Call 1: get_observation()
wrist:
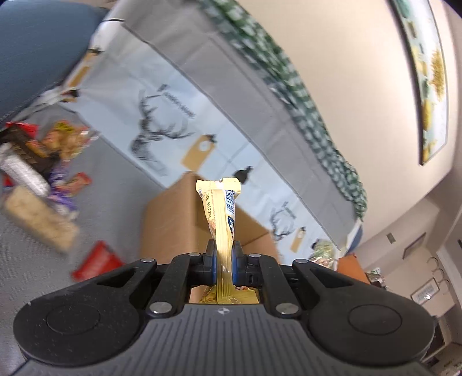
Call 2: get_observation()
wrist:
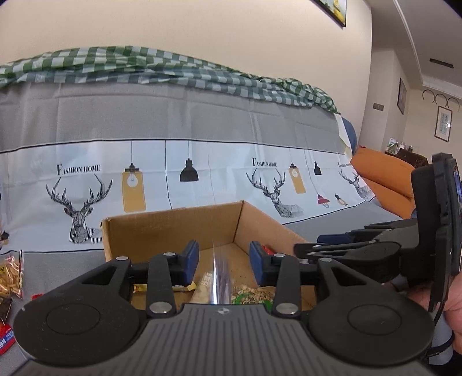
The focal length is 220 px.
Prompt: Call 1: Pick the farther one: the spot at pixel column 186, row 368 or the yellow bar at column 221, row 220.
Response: The yellow bar at column 221, row 220

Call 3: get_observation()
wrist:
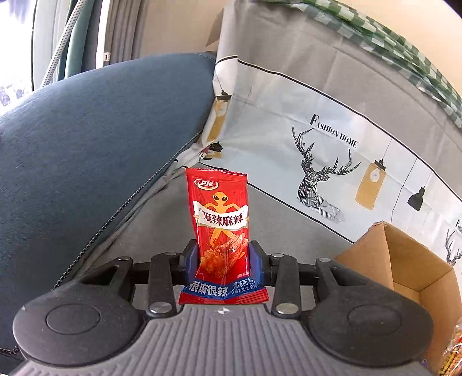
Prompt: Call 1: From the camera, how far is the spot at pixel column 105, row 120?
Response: 43.9 cm

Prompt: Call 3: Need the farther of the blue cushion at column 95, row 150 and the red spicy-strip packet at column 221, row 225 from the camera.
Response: The blue cushion

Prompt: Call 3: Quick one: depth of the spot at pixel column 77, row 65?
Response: 47.1 cm

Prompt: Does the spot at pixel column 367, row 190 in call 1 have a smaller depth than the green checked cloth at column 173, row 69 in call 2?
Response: Nope

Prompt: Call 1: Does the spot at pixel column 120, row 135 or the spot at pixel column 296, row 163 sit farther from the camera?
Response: The spot at pixel column 296, row 163

